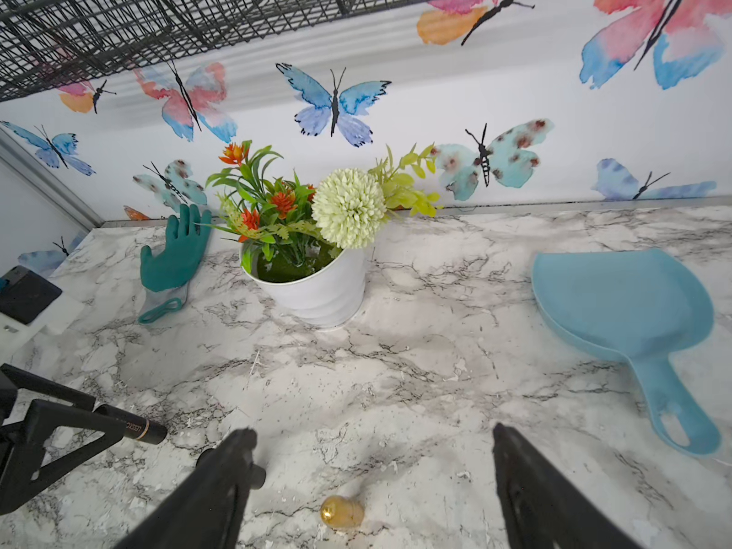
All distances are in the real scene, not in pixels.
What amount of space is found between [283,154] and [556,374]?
1.454 feet

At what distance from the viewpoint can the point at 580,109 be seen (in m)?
0.347

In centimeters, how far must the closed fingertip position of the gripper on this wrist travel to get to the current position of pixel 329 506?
16.0

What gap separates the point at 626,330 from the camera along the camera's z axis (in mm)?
289

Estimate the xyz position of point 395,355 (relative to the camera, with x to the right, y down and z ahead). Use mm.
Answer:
(32, 83, 341)

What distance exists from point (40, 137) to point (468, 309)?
2.528ft

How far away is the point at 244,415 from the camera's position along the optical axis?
0.339 metres

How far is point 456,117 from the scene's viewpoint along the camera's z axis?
381 millimetres

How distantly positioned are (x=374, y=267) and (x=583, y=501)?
35.9 cm

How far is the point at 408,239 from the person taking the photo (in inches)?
17.13

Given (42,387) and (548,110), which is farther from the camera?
(548,110)

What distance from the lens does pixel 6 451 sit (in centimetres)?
19.6

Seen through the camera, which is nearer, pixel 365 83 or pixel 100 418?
pixel 100 418

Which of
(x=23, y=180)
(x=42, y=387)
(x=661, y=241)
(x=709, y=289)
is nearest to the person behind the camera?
(x=42, y=387)

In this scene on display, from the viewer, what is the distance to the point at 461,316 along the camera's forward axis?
0.350 meters

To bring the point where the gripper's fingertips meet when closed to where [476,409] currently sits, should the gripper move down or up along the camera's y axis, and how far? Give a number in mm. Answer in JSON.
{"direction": "down", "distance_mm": 69}

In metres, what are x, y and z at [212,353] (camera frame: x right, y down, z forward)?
(-0.198, 0.095, 0.396)

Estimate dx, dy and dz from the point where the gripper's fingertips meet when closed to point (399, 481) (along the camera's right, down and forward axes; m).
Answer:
(0.030, 0.121, 0.178)

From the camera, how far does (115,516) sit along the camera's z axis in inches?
12.11

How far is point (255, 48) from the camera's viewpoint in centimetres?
36.7

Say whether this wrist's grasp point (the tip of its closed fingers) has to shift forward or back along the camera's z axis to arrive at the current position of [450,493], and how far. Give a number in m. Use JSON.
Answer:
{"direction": "forward", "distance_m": 0.165}

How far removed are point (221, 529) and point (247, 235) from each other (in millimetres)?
223

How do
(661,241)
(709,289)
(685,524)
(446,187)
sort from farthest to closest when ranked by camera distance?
(446,187) → (661,241) → (709,289) → (685,524)

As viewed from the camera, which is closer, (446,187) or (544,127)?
(544,127)

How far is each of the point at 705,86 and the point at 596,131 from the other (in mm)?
91

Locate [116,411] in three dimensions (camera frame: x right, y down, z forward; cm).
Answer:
(-23.1, 11.8, 28.4)

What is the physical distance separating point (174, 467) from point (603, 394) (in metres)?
0.426
